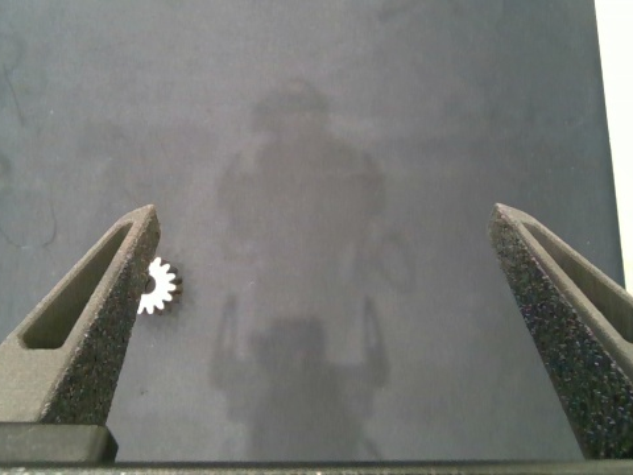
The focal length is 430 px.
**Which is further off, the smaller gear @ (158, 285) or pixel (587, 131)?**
Pixel (587, 131).

